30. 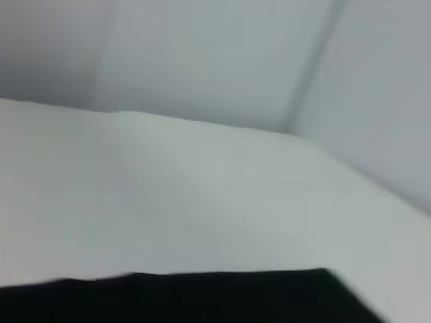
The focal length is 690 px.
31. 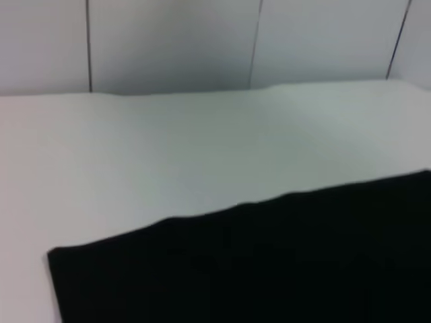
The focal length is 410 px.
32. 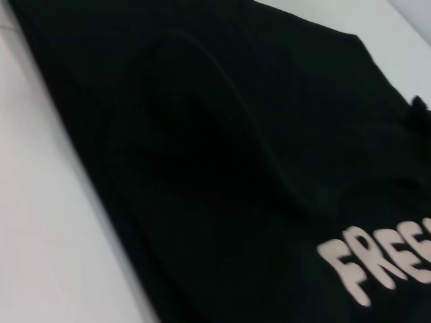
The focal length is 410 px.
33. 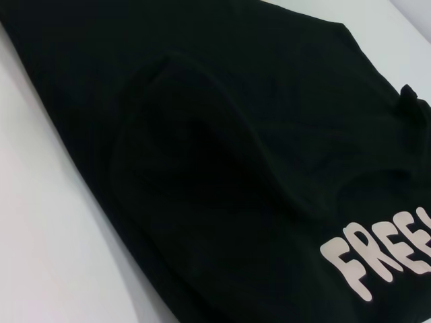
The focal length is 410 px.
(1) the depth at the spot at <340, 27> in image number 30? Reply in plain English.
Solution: The camera is separated from the spot at <340, 27> in image number 30 by 1157 mm.
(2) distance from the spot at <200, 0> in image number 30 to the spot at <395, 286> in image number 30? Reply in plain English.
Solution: A string stretched from the spot at <200, 0> in image number 30 to the spot at <395, 286> in image number 30 would measure 474 mm.
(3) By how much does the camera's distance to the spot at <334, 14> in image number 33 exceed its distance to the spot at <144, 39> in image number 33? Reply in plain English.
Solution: The distance from the camera to the spot at <334, 14> in image number 33 exceeds that to the spot at <144, 39> in image number 33 by 329 mm.
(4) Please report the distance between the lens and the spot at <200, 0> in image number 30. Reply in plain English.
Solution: Along the camera's viewing axis, the spot at <200, 0> in image number 30 is 985 mm out.
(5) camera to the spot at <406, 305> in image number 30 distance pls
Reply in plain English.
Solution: The depth at the spot at <406, 305> in image number 30 is 724 mm.
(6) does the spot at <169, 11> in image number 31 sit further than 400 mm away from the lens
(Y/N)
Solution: Y
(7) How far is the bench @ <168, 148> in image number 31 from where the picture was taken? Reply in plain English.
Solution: The camera's distance to the bench @ <168, 148> in image number 31 comes out to 590 mm.
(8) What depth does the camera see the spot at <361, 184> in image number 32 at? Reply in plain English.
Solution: The depth of the spot at <361, 184> in image number 32 is 378 mm.
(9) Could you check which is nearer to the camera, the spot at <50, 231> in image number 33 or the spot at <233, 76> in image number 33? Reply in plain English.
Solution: Comparing the spot at <50, 231> in image number 33 and the spot at <233, 76> in image number 33, the smaller distance from the camera belongs to the spot at <50, 231> in image number 33.
